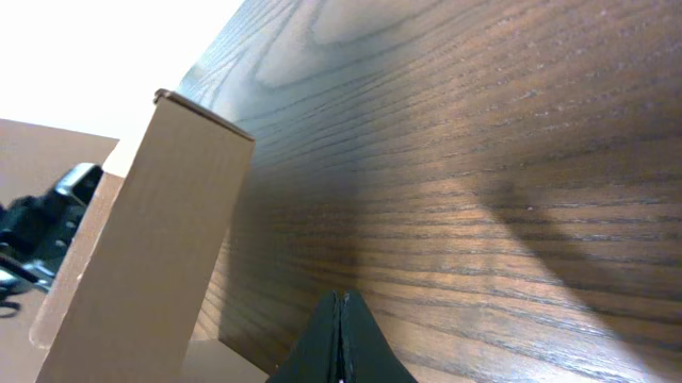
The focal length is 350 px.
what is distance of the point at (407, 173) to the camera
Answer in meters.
0.158
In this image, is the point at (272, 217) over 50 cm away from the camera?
No.
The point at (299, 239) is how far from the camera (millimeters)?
221
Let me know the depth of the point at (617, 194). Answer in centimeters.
9.8
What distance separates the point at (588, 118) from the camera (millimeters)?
105
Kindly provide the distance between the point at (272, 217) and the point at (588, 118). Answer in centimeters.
19.8
